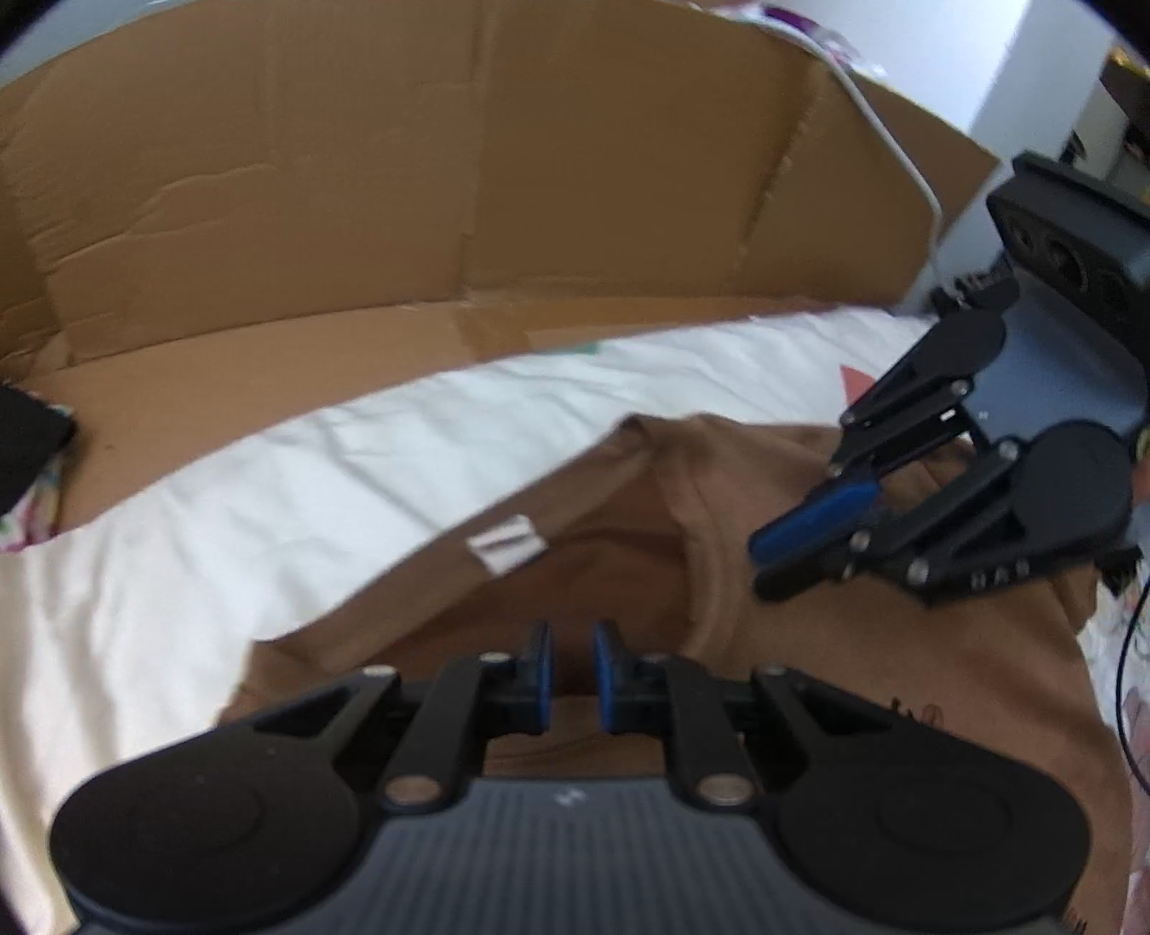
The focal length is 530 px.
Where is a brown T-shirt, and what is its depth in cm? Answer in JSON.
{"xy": [645, 523], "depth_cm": 20.4}
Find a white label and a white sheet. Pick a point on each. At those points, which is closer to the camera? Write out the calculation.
White label: pixel (509, 544), depth: about 19.8 cm
White sheet: pixel (134, 618), depth: about 15.2 cm
Depths: 15.2 < 19.8
Closer: white sheet
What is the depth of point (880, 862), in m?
0.040
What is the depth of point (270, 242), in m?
0.273
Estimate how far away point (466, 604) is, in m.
0.183
